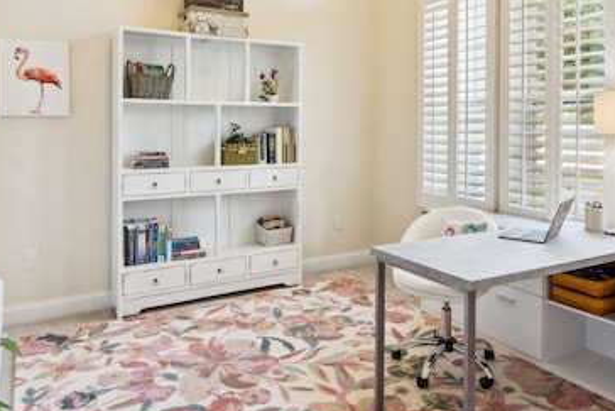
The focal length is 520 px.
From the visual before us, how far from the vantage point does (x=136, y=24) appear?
3708mm

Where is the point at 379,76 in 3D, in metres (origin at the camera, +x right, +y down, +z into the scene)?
(0.68, -1.20, 4.70)

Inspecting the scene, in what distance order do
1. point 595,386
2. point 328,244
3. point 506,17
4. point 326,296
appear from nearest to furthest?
point 595,386, point 506,17, point 326,296, point 328,244

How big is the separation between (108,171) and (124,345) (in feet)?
4.08

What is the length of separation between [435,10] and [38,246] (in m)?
3.36

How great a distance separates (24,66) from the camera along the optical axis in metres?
3.37

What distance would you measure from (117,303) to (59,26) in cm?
191

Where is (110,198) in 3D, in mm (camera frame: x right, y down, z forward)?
(-1396, -64, 3785)

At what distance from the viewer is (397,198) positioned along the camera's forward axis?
15.1ft

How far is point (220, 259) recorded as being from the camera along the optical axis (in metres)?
3.94

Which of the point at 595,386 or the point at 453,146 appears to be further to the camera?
the point at 453,146

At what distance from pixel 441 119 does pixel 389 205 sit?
1056mm

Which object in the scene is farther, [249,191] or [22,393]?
[249,191]

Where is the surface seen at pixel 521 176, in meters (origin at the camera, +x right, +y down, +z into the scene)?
(1.40, -0.19, 3.33)

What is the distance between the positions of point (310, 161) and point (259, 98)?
0.75 m

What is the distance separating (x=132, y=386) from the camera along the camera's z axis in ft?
9.00

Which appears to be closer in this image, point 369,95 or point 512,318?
point 512,318

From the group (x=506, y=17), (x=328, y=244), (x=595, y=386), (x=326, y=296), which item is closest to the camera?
(x=595, y=386)

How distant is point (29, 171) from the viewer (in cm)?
352

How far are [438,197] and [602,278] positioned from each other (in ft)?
5.32

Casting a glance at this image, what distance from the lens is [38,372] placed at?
289 centimetres

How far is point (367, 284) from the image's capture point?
425cm

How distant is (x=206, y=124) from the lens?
4.02 m
